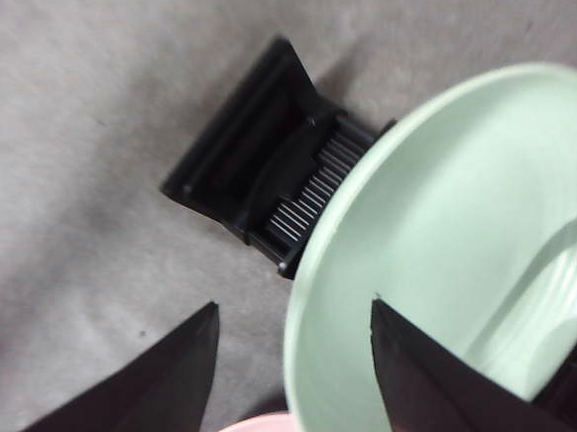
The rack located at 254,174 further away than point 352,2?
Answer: No
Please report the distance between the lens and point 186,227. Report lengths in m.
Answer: Depth: 0.338 meters.
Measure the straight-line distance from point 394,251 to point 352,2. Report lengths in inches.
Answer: 9.0 inches or so.
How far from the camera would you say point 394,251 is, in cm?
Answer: Roughly 19.7 centimeters.
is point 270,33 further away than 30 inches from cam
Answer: No
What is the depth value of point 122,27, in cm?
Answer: 38.9 centimeters or so.
